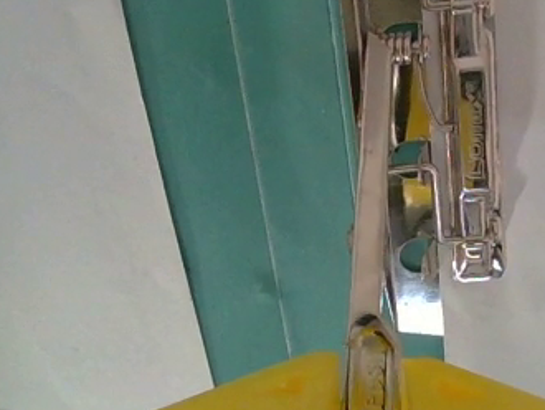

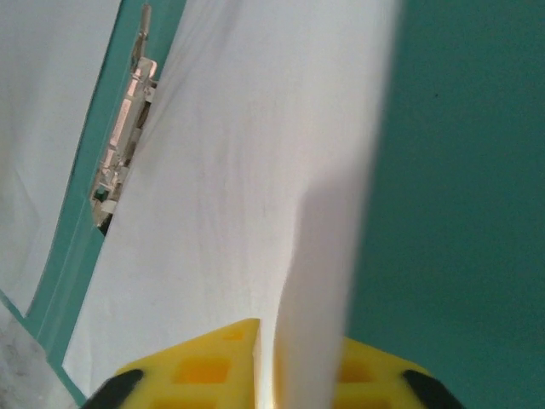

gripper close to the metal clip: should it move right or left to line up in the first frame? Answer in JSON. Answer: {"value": "right"}
